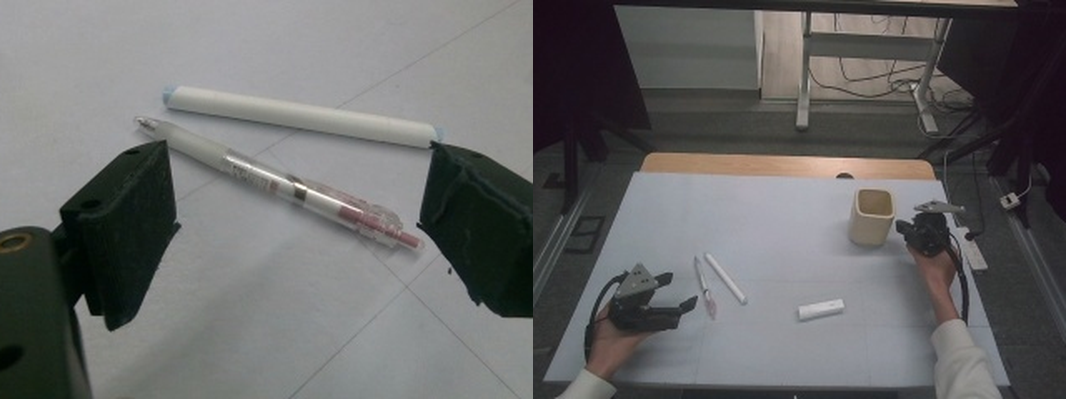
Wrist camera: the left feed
Q1. Can you tell if the spot at (428, 307) is more than 9 cm away from the camera? Yes or no?
A1. yes

Q2. Estimate the distance between the camera and the white cylindrical marker at (300, 113). In centimetres, please.
A2. about 18.7 cm

Q3. how much further is the spot at (413, 82) than the spot at (14, 187) from the cam
In centimetres, please.
A3. about 4.9 cm

